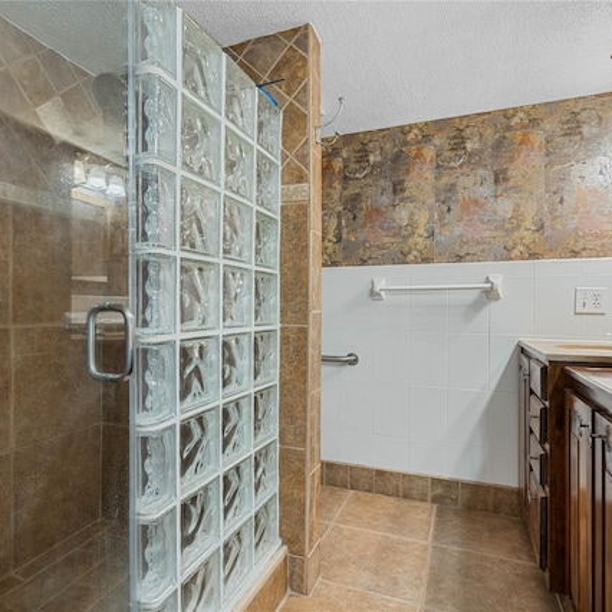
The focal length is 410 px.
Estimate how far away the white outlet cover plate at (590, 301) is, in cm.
201.4
